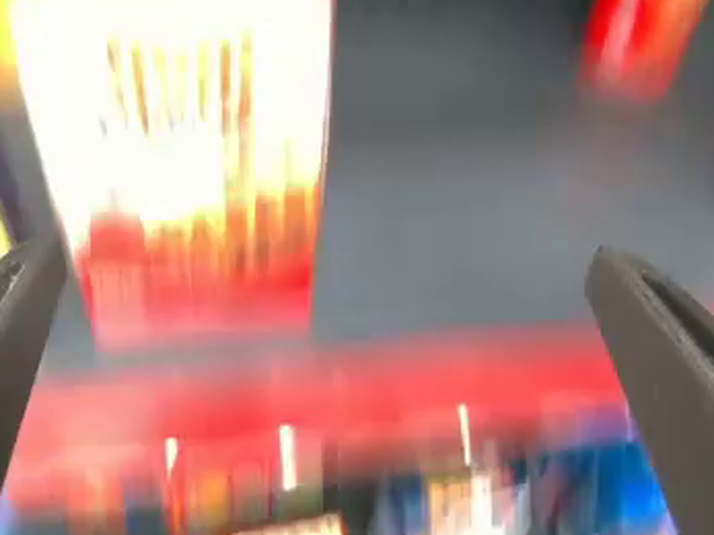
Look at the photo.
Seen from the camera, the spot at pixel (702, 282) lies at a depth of 27 cm.
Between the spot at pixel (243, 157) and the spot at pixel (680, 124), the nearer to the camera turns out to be the spot at pixel (243, 157).
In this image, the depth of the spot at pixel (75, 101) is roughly 12 cm.
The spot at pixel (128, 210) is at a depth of 13 cm.
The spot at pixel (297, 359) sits 26 cm from the camera.
